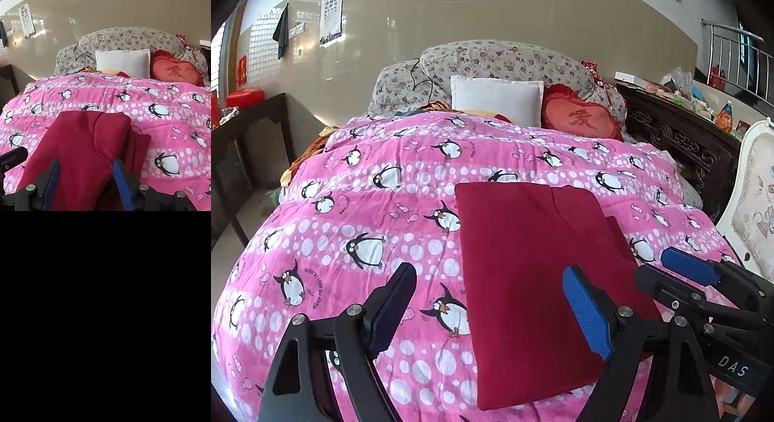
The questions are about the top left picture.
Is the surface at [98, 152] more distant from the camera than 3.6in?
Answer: yes
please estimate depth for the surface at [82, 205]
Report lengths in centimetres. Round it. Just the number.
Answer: 11
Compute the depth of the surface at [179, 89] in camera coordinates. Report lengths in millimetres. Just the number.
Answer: 453
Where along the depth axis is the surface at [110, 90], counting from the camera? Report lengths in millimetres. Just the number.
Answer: 410
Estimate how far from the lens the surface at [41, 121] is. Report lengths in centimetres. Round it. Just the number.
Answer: 36
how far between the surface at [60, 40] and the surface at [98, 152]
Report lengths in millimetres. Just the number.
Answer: 1407
